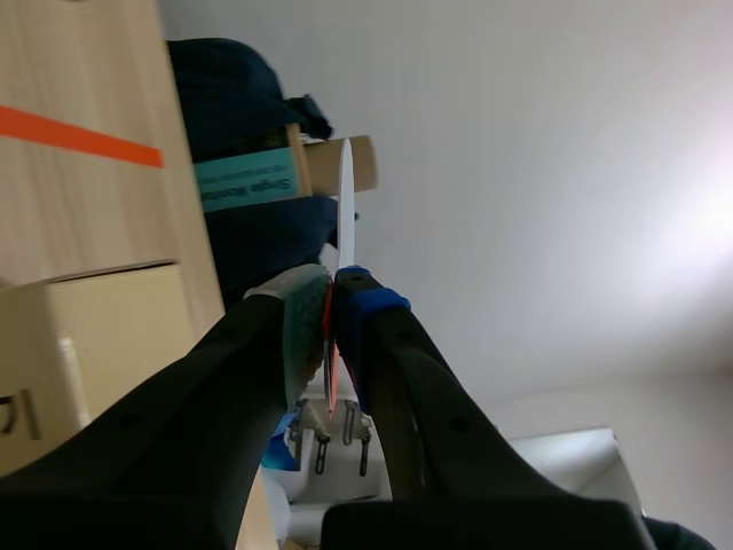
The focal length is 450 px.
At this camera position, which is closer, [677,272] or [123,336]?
[123,336]

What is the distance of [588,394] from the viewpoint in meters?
2.25

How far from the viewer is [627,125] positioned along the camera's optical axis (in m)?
1.02

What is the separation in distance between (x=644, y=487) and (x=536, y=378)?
2.213 ft

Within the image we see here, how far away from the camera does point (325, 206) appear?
607 millimetres

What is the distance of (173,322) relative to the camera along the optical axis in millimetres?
237

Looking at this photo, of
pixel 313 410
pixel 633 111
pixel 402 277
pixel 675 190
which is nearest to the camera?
pixel 633 111

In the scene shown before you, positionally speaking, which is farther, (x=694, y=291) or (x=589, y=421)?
(x=589, y=421)

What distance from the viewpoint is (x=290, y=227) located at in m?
0.57

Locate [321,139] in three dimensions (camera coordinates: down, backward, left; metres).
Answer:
(-0.187, -0.632, 0.074)

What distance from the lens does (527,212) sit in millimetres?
1239

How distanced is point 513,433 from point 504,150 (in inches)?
65.67

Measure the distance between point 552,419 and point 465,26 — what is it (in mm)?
1986

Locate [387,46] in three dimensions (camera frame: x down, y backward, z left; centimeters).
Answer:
(-43.3, -85.4, -2.7)

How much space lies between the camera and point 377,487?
89.02 inches

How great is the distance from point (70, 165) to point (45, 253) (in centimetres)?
7.5

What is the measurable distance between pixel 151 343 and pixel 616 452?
2.46 m

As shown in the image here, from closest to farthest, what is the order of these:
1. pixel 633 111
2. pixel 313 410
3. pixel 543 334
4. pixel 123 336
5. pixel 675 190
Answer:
pixel 123 336 → pixel 633 111 → pixel 675 190 → pixel 543 334 → pixel 313 410

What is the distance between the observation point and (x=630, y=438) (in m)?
2.12

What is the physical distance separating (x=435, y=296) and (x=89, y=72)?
1.30 metres

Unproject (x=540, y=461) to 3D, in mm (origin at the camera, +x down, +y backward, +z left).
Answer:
(1028, -2416, -904)

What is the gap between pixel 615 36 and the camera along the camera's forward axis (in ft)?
2.83

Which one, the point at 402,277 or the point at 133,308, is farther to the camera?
the point at 402,277
